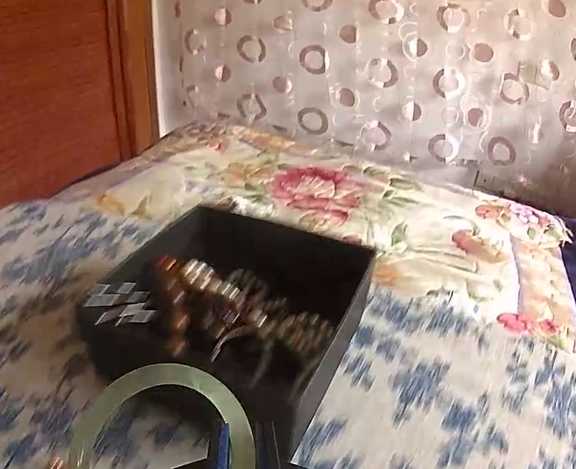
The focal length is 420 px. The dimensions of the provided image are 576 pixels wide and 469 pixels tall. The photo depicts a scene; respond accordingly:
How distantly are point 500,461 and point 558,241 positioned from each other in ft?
3.66

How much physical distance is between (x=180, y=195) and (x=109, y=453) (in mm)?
918

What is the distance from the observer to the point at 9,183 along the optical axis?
90.6 cm

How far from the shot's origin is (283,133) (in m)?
2.17

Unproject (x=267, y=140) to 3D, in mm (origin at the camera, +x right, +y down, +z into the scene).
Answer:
(-66, -331, 1424)

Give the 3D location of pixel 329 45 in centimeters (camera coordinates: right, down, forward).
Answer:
(21.8, -92.9, 187.4)

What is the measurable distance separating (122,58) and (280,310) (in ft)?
4.14

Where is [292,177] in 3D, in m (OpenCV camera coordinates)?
(0.014, -0.167, 1.219)

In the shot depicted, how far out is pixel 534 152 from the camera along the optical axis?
1.72 meters

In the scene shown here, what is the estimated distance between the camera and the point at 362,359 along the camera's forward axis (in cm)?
24.7

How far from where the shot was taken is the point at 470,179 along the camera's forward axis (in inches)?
76.32

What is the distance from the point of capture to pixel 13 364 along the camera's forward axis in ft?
0.72

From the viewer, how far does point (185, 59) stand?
2.12 meters

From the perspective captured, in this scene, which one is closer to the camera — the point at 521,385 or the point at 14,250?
the point at 521,385

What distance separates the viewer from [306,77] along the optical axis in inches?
78.36

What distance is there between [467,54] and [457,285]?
4.488ft

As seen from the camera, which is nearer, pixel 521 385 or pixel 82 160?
pixel 521 385

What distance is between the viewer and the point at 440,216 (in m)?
1.09

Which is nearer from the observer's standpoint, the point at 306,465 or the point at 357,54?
the point at 306,465

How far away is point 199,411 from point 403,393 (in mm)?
119

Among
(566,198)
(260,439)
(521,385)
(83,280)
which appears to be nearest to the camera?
(260,439)

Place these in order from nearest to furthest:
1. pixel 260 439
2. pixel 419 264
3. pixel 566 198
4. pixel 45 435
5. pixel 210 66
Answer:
pixel 260 439 < pixel 45 435 < pixel 419 264 < pixel 566 198 < pixel 210 66

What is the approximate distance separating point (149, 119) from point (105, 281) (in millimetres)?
2248
